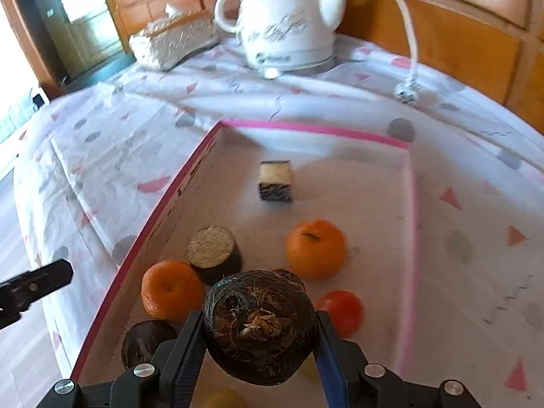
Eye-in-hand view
[request] If the camera pans steadily, which direction, right or left, keeps the pink-edged tray at (411, 207) in view the longest?
[reply] Right.
[request] Flicking between left and right images of a stereo camera here, which would appear to jump less: the dark brown round fruit at (260, 328) or the small red fruit at (340, 311)?
[reply] The small red fruit.
[request] To make the dark brown round fruit at (260, 328) as far from the camera as the small red fruit at (340, 311), which way would the dark brown round fruit at (260, 328) need to move, away from the camera or toward the camera?
[reply] Away from the camera.
